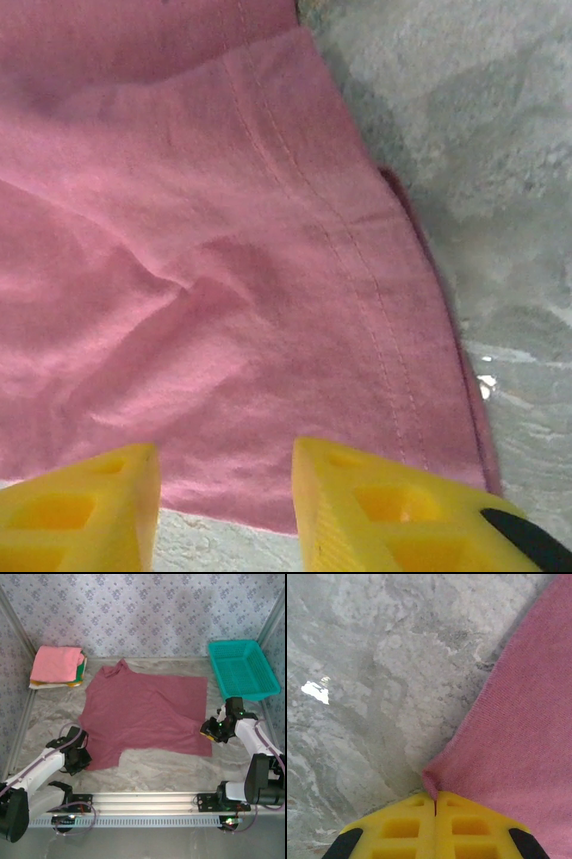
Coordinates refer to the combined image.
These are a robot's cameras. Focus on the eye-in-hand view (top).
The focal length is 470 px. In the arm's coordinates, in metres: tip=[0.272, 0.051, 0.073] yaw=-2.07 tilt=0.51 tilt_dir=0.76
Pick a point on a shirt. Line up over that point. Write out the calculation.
Shirt: at (137, 263)
Where the gripper would land: (314, 350)
Error right in the image ≈ -0.067 m
Error up in the image ≈ 0.022 m
Image right, in the arm's axes = (cos(yaw), sin(yaw)) = (cos(-2.07), sin(-2.07)) = (-0.479, -0.878)
Image up, in the arm's axes = (-sin(yaw), cos(yaw)) = (0.878, -0.479)
Move = error right × image right + error up × image up = -0.067 × (-0.479, -0.878) + 0.022 × (0.878, -0.479) = (0.051, 0.048) m
Goal = tip + move = (0.272, 0.051) + (0.051, 0.048) = (0.323, 0.099) m
Distance to move = √(0.051² + 0.048²) = 0.070 m
Lined up before moving (within 0.02 m)? 0.070 ≥ 0.02, so no
